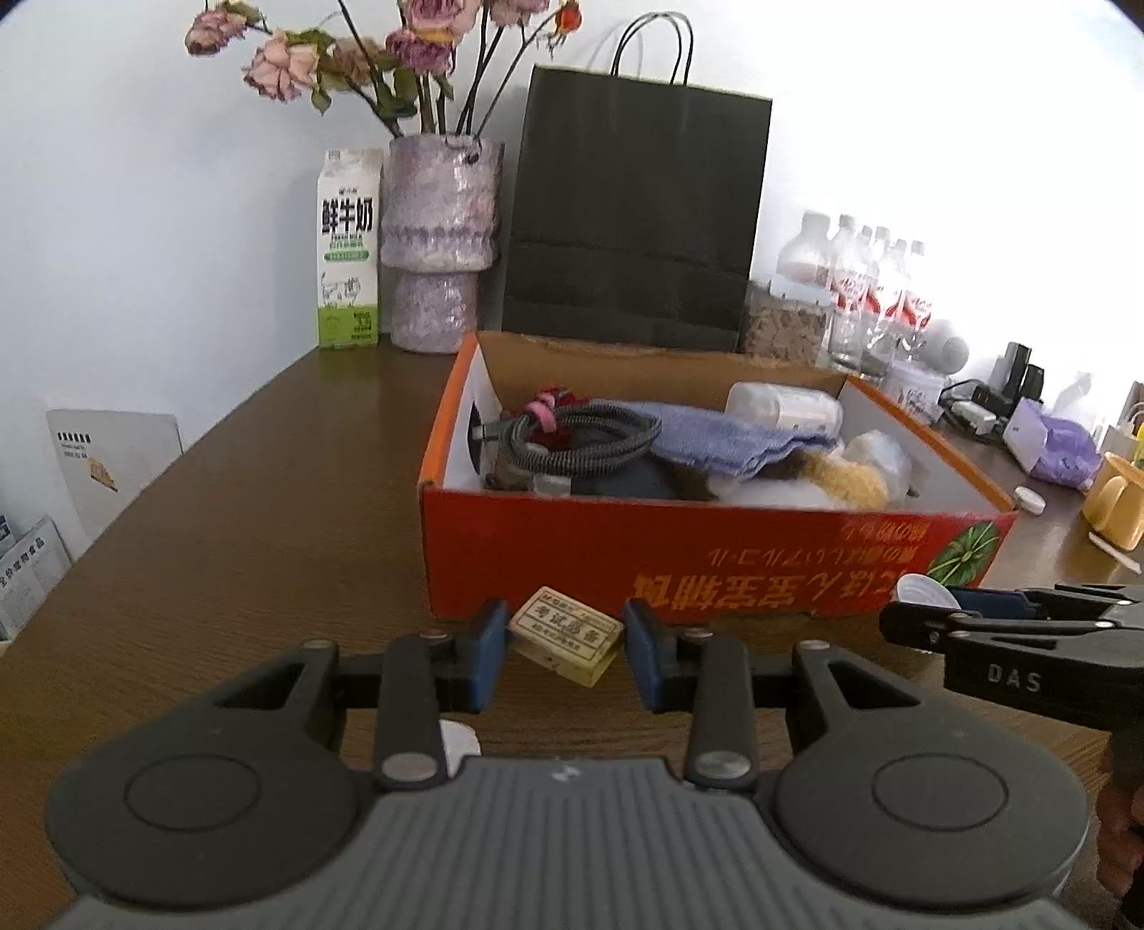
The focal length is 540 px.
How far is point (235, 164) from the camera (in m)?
0.532
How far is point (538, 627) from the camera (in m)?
0.141
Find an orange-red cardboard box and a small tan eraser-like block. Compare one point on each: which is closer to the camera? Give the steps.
Orange-red cardboard box: pixel (701, 560), depth ≈ 21.7 cm
Small tan eraser-like block: pixel (558, 631), depth ≈ 14.0 cm
Comparison: 14.0 < 21.7
Closer to the camera: small tan eraser-like block
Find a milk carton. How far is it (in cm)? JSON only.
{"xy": [351, 172], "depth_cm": 47.8}
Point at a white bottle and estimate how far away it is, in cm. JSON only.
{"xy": [804, 260], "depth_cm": 59.4}
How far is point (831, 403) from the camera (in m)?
0.358
